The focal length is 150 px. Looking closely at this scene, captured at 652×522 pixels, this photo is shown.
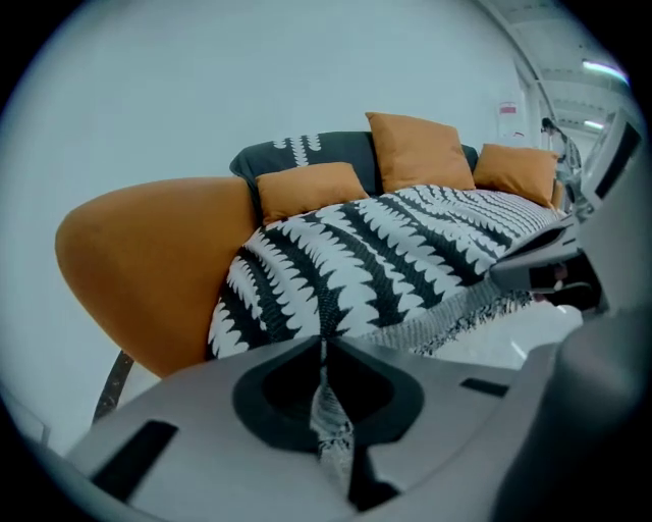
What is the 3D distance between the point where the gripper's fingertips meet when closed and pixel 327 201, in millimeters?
412

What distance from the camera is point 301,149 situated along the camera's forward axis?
1.602ft

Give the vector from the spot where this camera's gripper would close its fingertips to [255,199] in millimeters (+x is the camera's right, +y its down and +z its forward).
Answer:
(-232, -245, 322)

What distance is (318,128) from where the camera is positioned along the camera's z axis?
0.513 m

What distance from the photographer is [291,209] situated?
0.432 meters

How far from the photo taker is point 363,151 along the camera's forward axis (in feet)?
1.748

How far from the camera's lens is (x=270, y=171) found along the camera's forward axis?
47.5 centimetres

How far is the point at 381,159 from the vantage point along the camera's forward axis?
1.731ft

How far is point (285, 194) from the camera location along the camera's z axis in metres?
0.429

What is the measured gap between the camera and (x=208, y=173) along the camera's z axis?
0.473 metres

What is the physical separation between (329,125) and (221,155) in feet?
1.476

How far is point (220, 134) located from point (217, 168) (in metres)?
0.139

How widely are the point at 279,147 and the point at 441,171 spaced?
64.4cm

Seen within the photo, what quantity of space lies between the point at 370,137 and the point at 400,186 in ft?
0.846

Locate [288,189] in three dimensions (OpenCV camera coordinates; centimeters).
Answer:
(-11.7, -21.8, 43.3)

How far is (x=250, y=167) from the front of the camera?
460 millimetres

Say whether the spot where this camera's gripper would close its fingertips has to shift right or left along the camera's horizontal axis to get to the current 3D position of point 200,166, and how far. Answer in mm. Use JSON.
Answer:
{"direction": "left", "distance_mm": 513}

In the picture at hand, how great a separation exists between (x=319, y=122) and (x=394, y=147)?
1.045 ft

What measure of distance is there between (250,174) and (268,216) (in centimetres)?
18.9

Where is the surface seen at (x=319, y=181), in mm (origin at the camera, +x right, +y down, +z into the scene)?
(-26, -248, 451)

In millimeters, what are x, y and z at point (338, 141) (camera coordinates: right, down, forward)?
(43, -467, 509)
